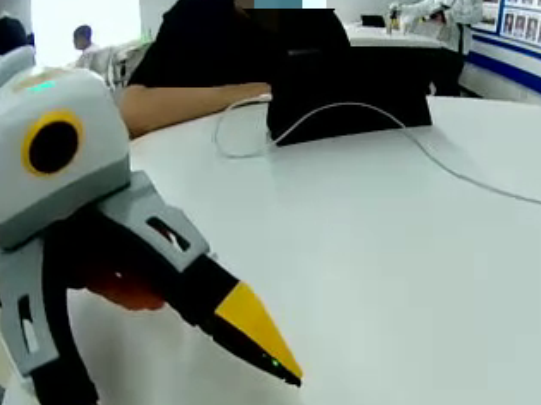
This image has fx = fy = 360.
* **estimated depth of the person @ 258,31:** 64 cm.
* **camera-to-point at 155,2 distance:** 377 cm.
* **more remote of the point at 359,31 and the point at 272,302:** The point at 359,31.
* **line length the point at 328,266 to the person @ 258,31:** 54 cm.
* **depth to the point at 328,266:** 24 cm.
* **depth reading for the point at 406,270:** 23 cm.
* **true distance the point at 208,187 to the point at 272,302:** 18 cm.
